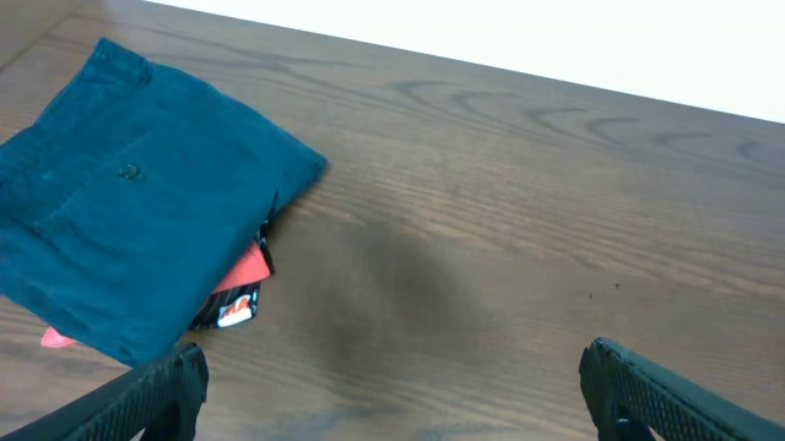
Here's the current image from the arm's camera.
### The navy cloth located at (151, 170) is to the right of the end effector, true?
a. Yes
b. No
b.

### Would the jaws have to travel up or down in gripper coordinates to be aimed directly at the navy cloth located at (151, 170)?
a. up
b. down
b.

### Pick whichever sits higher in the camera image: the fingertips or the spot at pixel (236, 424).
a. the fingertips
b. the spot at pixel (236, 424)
a.

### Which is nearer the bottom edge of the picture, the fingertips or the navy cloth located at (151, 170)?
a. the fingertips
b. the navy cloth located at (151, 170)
a.

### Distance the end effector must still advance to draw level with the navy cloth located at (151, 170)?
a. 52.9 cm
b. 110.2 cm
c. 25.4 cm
c.

